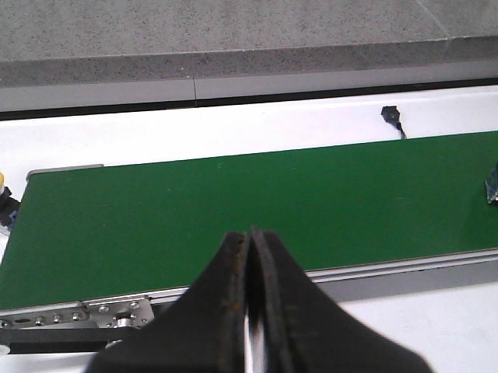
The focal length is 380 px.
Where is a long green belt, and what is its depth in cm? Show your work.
Position in the image: (107, 231)
Endpoints: (8, 243), (483, 186)
Span in the image = √((483 − 8)² + (243 − 186)²) = 478 px
Physical span ≈ 46.3 cm
Depth = focal length × physical span / span in the image = 380 × 46.3 / 478 = 36.8 cm
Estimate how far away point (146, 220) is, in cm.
36.5
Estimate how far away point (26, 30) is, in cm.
54.9
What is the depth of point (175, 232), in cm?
35.6
